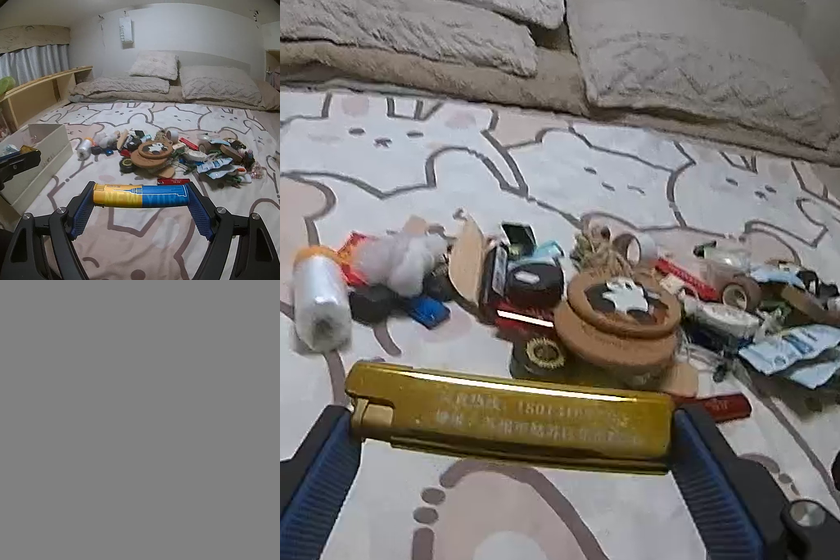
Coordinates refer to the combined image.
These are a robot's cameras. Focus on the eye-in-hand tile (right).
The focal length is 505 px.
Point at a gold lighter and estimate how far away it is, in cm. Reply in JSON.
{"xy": [509, 417], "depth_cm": 11.1}
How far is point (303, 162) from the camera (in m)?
0.589
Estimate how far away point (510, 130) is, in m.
0.758
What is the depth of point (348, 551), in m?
0.231
